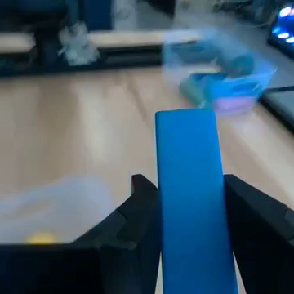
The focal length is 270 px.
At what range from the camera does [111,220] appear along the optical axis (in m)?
0.070

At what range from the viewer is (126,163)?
0.370 metres

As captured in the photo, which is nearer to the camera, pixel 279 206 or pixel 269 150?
pixel 279 206

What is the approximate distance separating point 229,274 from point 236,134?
1.236ft

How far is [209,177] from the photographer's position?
3.65 inches

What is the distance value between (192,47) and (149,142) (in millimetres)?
295

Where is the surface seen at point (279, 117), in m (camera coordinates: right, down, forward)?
(0.243, -0.055, 0.467)

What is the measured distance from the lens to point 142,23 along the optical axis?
3046 mm

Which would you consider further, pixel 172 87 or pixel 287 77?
pixel 287 77

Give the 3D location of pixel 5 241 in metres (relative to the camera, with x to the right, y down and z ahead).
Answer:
(-0.142, 0.095, 0.278)

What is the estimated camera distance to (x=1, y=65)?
1.607 ft

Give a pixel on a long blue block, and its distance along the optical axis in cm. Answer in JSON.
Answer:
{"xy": [187, 176], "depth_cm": 9.3}

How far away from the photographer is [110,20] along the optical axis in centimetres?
217.2

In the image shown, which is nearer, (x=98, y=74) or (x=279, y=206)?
(x=279, y=206)

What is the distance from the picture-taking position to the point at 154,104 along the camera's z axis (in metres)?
0.476

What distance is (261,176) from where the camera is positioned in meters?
0.370

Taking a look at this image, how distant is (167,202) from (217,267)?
2.6cm

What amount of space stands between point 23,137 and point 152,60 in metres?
0.310
